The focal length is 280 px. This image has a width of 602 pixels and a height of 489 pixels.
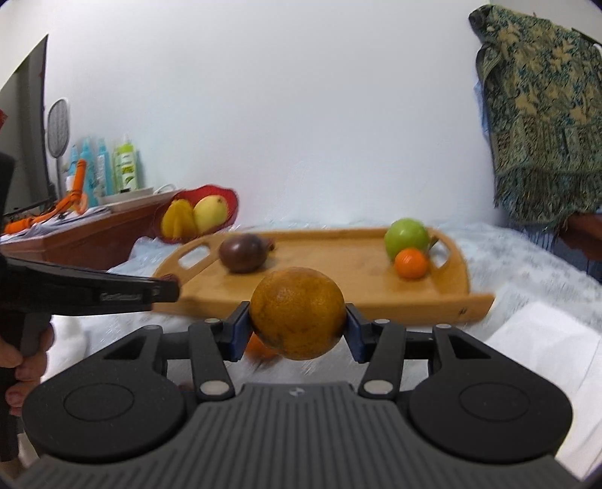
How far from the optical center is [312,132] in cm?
73.8

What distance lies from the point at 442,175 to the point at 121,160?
0.94 meters

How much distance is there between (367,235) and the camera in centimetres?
45.6

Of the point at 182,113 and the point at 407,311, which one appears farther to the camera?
the point at 182,113

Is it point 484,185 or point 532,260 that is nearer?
point 532,260

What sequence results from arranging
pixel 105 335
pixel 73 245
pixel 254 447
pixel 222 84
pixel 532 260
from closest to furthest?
1. pixel 254 447
2. pixel 105 335
3. pixel 532 260
4. pixel 73 245
5. pixel 222 84

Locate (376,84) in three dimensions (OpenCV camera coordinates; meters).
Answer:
(0.213, -0.426, 0.664)

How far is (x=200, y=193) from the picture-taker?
705 mm

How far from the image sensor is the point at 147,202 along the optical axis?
25.75 inches

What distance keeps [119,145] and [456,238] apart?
0.92 meters

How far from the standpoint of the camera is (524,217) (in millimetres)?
508

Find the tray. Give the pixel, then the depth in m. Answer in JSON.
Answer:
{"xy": [370, 284], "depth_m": 0.295}

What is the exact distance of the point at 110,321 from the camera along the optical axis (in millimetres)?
273

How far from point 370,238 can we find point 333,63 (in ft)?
1.76

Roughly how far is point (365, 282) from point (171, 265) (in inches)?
9.65

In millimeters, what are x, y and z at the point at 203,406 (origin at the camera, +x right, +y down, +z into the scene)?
(-20, 35, 49)

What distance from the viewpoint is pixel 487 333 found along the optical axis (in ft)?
0.62

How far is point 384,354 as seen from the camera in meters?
0.07
